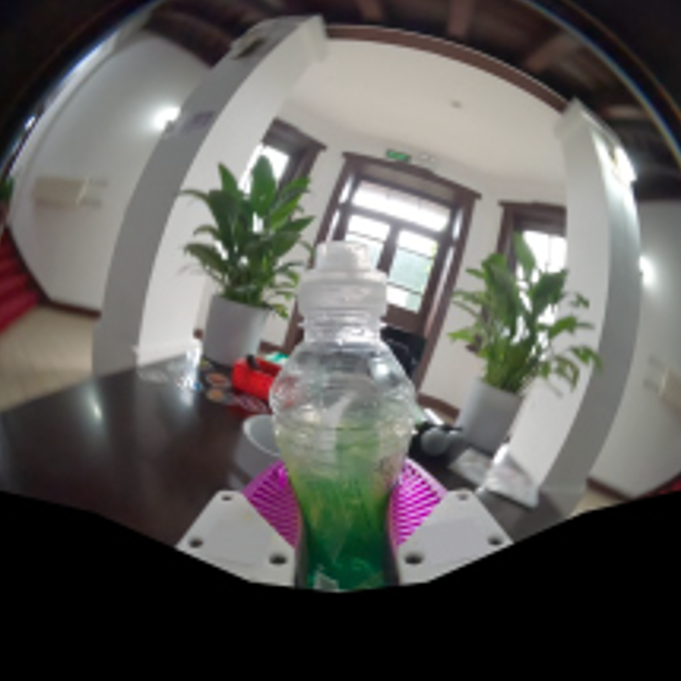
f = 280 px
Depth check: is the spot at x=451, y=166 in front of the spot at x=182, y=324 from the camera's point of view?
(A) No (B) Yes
A
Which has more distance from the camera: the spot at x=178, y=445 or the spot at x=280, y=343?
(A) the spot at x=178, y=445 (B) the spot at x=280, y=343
B
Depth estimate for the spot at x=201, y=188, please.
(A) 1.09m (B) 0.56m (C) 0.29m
A
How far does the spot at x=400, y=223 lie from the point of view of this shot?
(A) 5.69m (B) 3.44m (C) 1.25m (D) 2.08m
B
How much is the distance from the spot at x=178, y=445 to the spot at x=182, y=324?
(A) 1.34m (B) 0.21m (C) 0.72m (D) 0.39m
A
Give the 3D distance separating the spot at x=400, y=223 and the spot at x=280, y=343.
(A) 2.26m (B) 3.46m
A
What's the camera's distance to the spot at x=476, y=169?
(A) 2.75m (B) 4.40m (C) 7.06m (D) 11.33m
A
